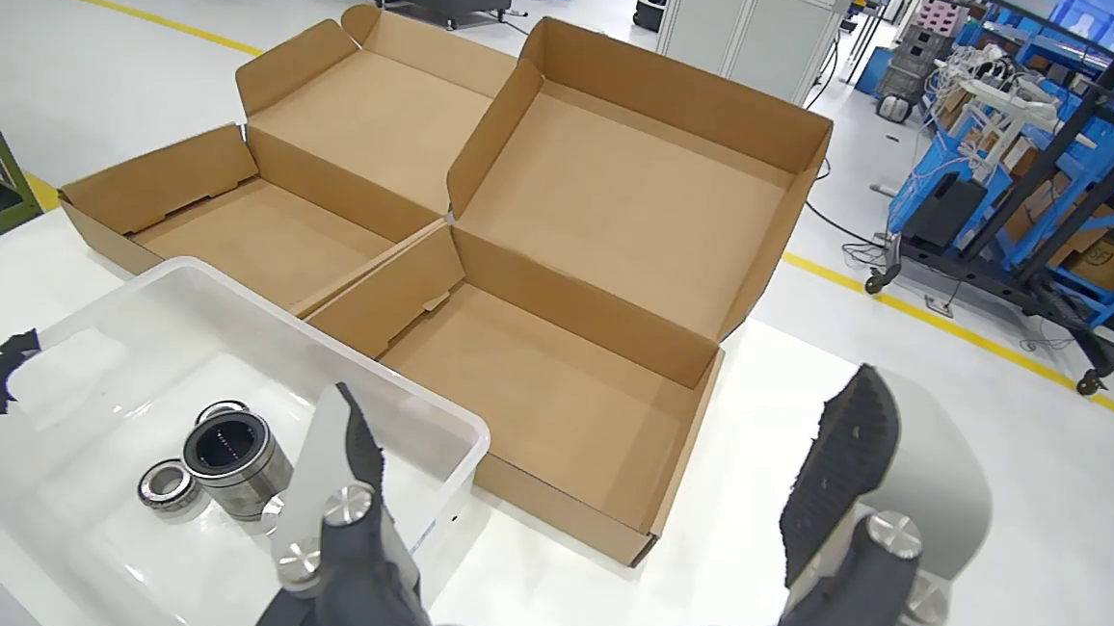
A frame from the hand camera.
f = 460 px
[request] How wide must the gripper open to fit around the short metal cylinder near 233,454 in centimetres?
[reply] 6.7 cm, roughly.
